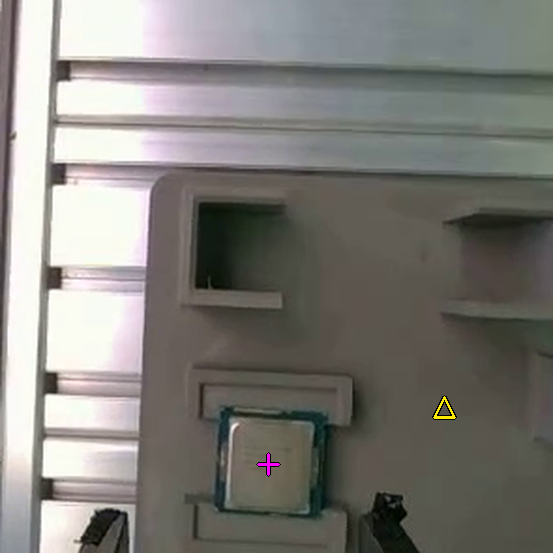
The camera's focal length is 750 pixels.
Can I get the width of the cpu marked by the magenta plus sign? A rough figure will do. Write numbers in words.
four centimetres
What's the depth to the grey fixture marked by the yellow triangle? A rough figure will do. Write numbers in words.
twenty-seven centimetres
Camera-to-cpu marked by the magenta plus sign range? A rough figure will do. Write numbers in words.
twenty-six centimetres
